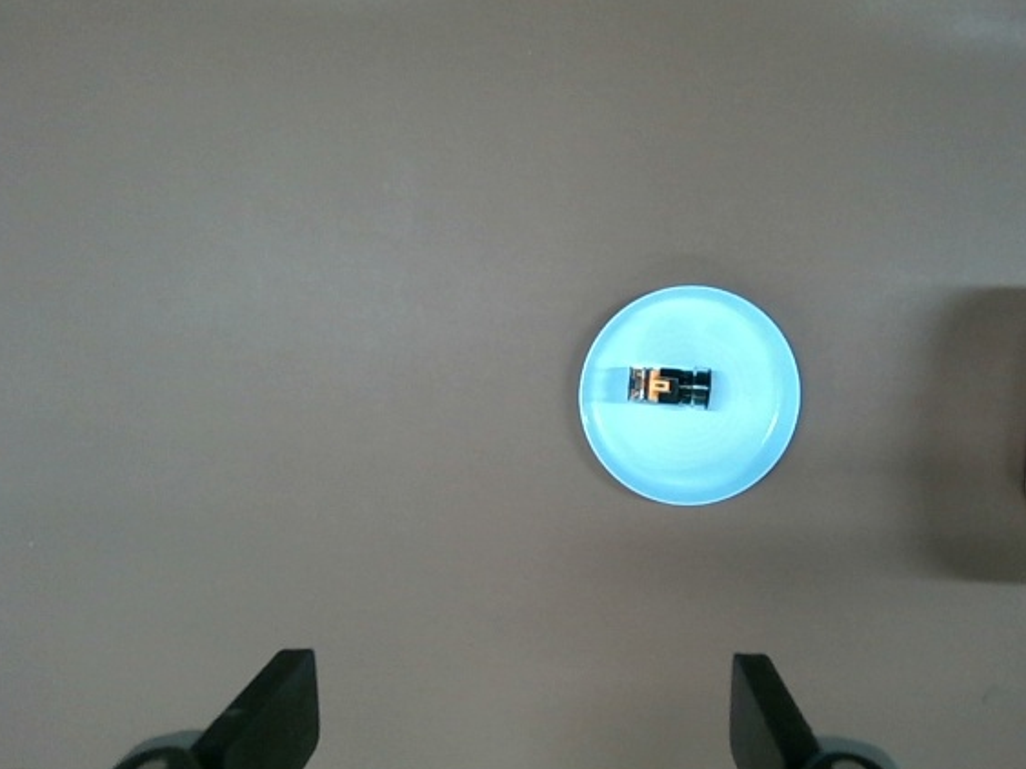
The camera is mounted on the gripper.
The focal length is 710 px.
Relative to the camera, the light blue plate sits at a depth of 61.2 cm.
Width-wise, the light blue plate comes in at 18.5 cm.
